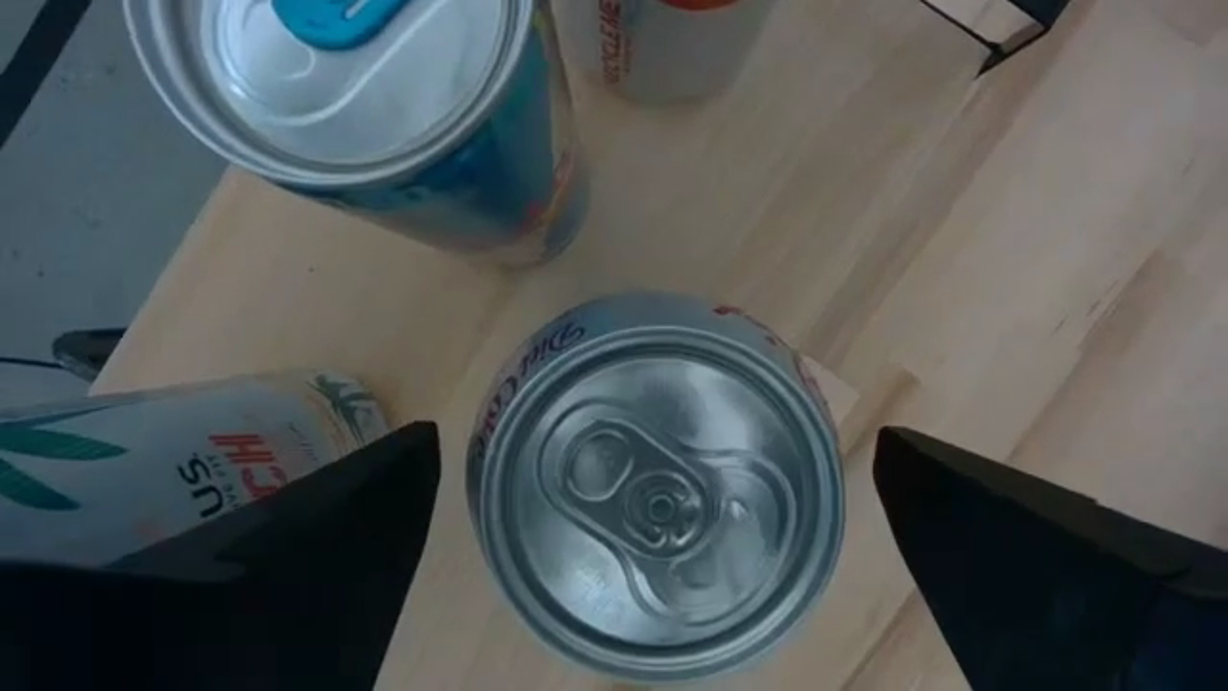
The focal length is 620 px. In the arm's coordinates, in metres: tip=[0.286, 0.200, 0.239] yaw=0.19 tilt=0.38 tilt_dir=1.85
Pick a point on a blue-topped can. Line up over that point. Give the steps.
Blue-topped can: at (380, 102)
Where the gripper would land: (675, 459)
Gap right in the image ≈ -0.039 m
Gap up in the image ≈ 0.050 m
Image right, in the arm's axes = (cos(yaw), sin(yaw)) = (cos(0.19), sin(0.19)) = (0.982, 0.189)
Image up, in the arm's axes = (-sin(yaw), cos(yaw)) = (-0.189, 0.982)
Move = gap right · image right + gap up · image up = -0.039 · (0.982, 0.189) + 0.050 · (-0.189, 0.982) = (-0.048, 0.042) m
Goal = tip + move = (0.286, 0.200) + (-0.048, 0.042) = (0.238, 0.242) m
Length of the move = √((-0.048)² + 0.042²) = 0.064 m
Already lined up (within 0.02 m)? 0.064 ≥ 0.02, so no
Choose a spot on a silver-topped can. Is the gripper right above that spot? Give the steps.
Silver-topped can: at (659, 486)
Where the gripper would land: (675, 459)
Gap right in the image ≈ -0.003 m
Gap up in the image ≈ -0.001 m
Image right, in the arm's axes = (cos(yaw), sin(yaw)) = (cos(0.19), sin(0.19)) = (0.982, 0.189)
Image up, in the arm's axes = (-sin(yaw), cos(yaw)) = (-0.189, 0.982)
Move = gap right · image right + gap up · image up = -0.003 · (0.982, 0.189) + (-0.001) · (-0.189, 0.982) = (-0.003, -0.002) m
Goal = tip + move = (0.286, 0.200) + (-0.003, -0.002) = (0.283, 0.198) m
Length of the move = √((-0.003)² + (-0.002)²) = 0.004 m
Lined up (within 0.02 m)? 0.004 < 0.02, so yes
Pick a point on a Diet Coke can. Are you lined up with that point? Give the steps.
Diet Coke can: at (662, 47)
Where the gripper would land: (675, 459)
Gap right in the image ≈ 0.000 m
Gap up in the image ≈ 0.100 m
Image right, in the arm's axes = (cos(yaw), sin(yaw)) = (cos(0.19), sin(0.19)) = (0.982, 0.189)
Image up, in the arm's axes = (-sin(yaw), cos(yaw)) = (-0.189, 0.982)
Move = gap right · image right + gap up · image up = 0.000 · (0.982, 0.189) + 0.100 · (-0.189, 0.982) = (-0.019, 0.098) m
Goal = tip + move = (0.286, 0.200) + (-0.019, 0.098) = (0.267, 0.298) m
Length of the move = √((-0.019)² + 0.098²) = 0.100 m
Lined up (within 0.02 m)? 0.100 ≥ 0.02, so no
